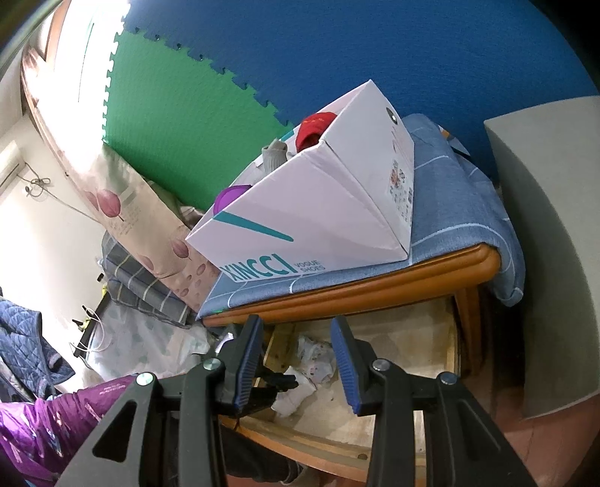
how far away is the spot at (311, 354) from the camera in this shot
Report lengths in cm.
43.3 cm.

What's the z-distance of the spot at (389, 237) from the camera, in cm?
16.7 cm.

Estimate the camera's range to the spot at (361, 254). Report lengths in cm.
19.3 cm.

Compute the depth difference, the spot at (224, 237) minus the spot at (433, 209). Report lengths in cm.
8.0 cm.

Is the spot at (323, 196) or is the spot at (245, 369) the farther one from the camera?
The spot at (323, 196).

